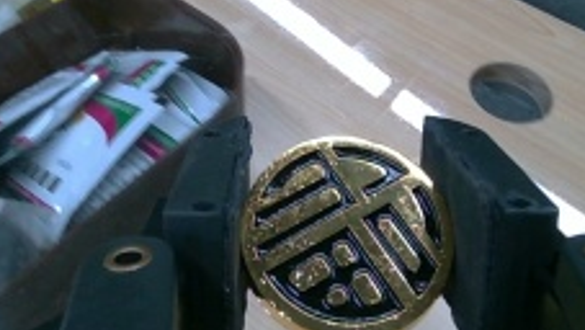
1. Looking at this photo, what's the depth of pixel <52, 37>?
Depth: 30.4 centimetres.
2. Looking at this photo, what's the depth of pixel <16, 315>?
Depth: 20.5 centimetres.
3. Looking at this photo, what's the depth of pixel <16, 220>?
Depth: 21.6 centimetres.
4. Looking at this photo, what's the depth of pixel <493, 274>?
Depth: 7.5 centimetres.
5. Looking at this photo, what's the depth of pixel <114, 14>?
Depth: 32.5 centimetres.
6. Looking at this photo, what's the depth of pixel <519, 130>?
Depth: 32.3 centimetres.
